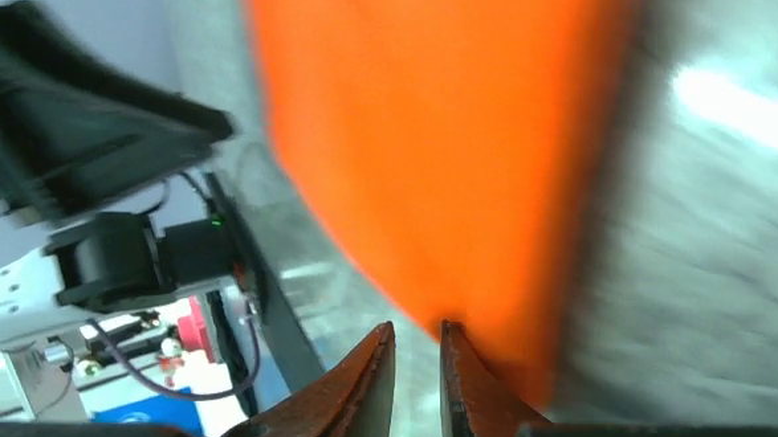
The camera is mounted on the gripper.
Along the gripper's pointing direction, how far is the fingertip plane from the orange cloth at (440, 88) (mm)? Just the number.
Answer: 29
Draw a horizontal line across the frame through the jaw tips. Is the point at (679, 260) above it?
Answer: yes
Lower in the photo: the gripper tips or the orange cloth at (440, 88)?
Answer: the gripper tips
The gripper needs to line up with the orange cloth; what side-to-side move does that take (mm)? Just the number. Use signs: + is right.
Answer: 6
